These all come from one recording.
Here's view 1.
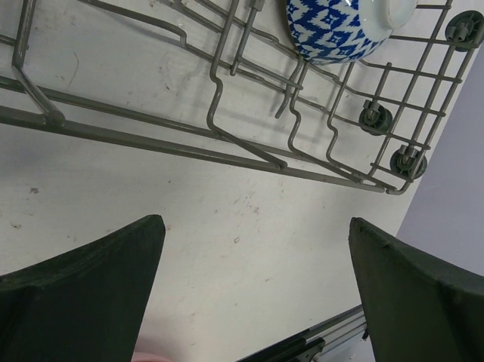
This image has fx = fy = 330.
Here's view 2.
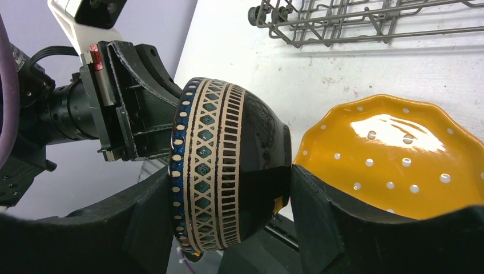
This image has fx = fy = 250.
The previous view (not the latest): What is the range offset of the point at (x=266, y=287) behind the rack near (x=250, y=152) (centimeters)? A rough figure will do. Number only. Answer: 11
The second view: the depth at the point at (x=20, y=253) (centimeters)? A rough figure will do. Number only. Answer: 4
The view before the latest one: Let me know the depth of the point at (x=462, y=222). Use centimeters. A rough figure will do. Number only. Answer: 57
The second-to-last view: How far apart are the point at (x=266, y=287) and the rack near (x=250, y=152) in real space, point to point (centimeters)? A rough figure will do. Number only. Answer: 18
